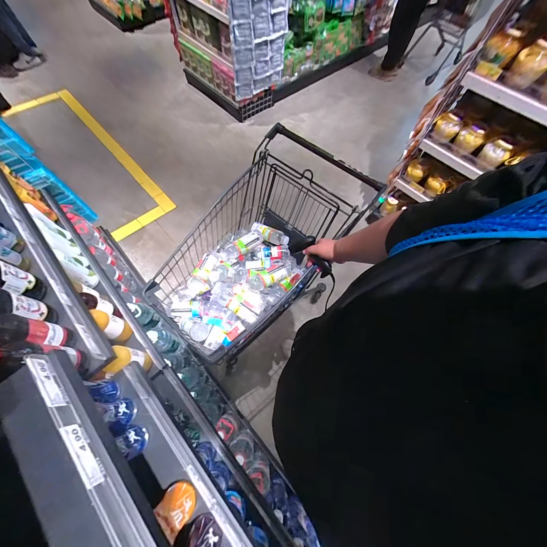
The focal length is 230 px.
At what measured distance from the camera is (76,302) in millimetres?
624

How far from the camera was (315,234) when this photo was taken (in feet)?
3.16

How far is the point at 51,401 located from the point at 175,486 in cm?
35.8

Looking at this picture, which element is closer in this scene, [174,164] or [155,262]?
[155,262]

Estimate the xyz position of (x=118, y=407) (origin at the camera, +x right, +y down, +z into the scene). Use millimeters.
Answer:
(-360, 312, 537)

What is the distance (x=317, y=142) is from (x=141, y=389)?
8.018 ft

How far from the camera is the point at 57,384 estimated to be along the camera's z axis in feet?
1.23

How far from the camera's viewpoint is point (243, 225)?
1.11 m

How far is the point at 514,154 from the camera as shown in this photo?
107.0cm

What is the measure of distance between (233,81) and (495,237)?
253.1 centimetres

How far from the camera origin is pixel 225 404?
1.18 metres

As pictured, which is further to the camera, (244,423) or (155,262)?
(155,262)

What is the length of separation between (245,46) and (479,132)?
189.8 centimetres

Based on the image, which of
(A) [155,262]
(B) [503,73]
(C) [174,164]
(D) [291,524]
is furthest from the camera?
(C) [174,164]

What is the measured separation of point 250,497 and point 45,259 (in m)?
0.95

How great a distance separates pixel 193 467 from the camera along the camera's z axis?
0.55 meters

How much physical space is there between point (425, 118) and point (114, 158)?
2.39 metres

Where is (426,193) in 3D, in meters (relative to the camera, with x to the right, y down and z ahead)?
(0.942, -0.493, 1.426)

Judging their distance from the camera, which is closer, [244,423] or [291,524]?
[291,524]

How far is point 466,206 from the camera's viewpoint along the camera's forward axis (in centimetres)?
26.1

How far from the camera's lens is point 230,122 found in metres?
2.38

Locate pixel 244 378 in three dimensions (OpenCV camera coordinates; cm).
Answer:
(-17.7, 63.5, 139.1)

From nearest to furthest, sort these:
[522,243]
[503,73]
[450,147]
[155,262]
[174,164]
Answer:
[522,243] → [503,73] → [450,147] → [155,262] → [174,164]
